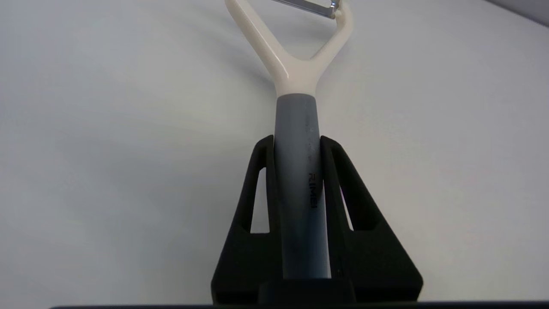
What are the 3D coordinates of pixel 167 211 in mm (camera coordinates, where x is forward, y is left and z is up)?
(150, 61, -29)

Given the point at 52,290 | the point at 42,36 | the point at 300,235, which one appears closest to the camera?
the point at 300,235

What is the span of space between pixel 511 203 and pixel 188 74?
199 mm

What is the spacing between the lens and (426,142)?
15.9cm

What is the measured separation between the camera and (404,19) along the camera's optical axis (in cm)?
17.3

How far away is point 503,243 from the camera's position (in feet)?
0.49

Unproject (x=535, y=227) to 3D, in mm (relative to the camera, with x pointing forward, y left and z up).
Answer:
(152, -142, -38)

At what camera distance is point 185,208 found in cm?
15.1

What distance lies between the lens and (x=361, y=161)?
15.6cm

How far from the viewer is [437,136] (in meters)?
0.16

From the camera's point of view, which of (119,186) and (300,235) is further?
(119,186)

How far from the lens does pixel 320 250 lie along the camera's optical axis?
104mm

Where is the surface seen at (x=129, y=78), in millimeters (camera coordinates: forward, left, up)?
(163, 88, 47)

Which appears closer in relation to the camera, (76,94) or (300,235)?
(300,235)

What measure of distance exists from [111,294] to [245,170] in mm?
95

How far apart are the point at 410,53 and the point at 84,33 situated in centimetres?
20.0

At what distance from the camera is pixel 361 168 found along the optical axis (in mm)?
156

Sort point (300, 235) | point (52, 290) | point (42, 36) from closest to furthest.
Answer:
point (300, 235)
point (52, 290)
point (42, 36)

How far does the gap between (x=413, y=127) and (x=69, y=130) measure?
0.651 feet

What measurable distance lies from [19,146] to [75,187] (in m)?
0.04

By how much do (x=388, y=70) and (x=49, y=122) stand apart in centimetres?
20.1

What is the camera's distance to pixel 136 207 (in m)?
0.15

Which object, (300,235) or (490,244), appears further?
(490,244)
